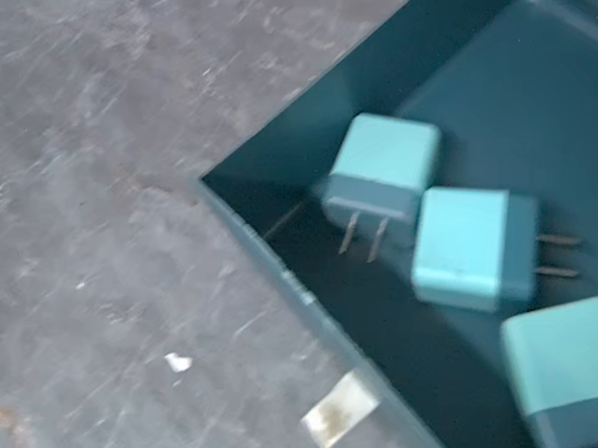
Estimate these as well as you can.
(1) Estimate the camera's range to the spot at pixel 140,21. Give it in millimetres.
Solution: 378 millimeters
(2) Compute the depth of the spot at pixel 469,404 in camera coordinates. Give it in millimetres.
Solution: 238 millimeters
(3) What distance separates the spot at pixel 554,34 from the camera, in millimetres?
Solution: 297 millimeters
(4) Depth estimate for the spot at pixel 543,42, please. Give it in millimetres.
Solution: 297 millimeters
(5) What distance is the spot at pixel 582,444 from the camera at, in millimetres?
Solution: 200 millimeters
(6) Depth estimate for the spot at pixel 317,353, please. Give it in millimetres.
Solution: 262 millimeters
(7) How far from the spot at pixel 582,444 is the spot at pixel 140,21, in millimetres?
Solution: 316 millimeters
